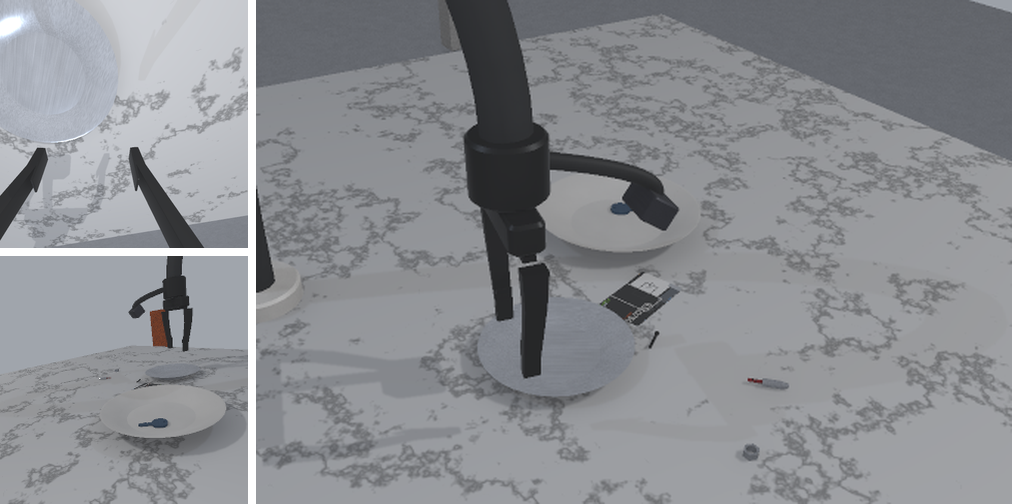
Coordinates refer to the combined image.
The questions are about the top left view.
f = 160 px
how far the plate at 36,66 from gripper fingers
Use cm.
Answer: 10.0cm
